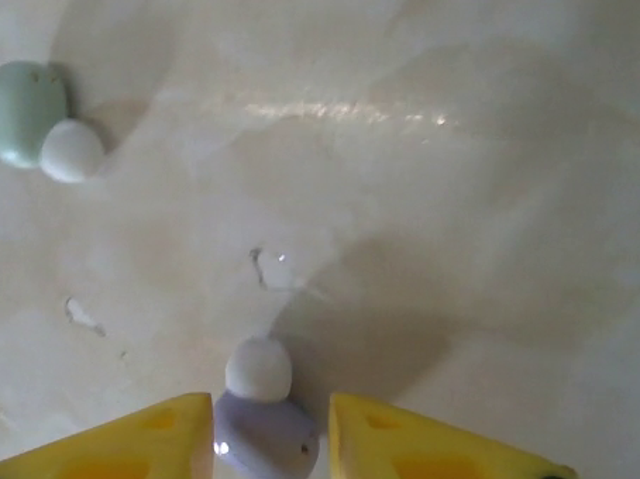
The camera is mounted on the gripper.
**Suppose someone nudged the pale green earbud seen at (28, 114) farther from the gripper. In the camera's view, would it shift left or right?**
left

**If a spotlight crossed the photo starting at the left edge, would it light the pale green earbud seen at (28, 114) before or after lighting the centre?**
before

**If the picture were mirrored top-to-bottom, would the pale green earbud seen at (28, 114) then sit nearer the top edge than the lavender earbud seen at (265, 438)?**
no

